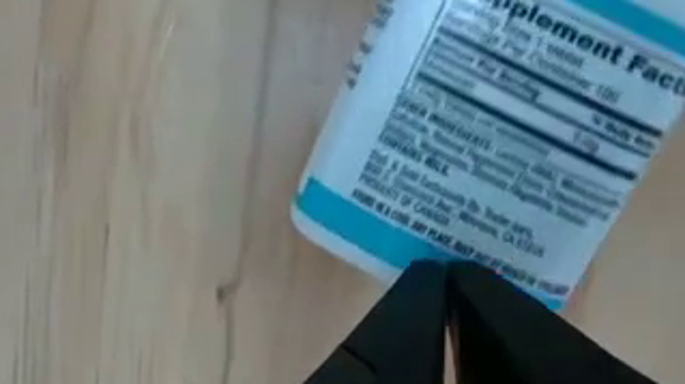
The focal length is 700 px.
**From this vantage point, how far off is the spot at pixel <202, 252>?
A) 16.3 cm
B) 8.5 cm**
A) 16.3 cm

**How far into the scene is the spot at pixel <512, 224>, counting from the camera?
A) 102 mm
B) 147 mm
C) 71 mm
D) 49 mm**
A) 102 mm

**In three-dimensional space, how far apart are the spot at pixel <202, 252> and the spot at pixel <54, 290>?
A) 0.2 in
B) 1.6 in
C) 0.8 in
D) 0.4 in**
B) 1.6 in

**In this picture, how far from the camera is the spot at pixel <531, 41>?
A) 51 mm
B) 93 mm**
B) 93 mm

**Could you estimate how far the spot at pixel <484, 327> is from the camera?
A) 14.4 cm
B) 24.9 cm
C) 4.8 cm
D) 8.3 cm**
D) 8.3 cm

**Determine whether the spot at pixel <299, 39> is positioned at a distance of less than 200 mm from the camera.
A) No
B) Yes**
B) Yes

